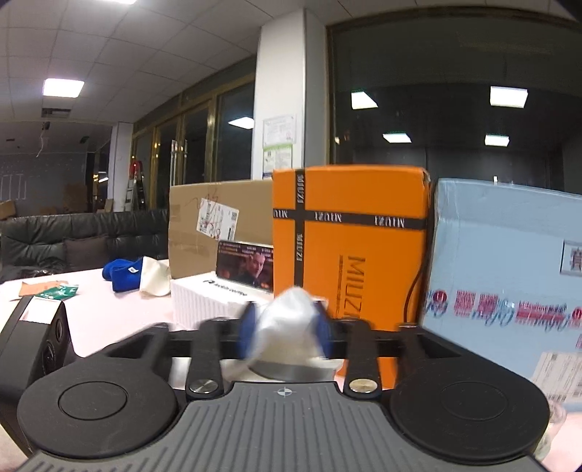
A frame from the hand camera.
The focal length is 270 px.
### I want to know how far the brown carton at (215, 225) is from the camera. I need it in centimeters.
57.7 centimeters.

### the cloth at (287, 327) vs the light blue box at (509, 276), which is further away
The light blue box.

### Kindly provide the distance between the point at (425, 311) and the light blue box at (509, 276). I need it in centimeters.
11.4 centimeters.

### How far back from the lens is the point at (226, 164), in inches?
123.1 inches.

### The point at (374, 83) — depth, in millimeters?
2290 millimeters.

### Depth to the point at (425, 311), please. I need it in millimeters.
287 millimeters.

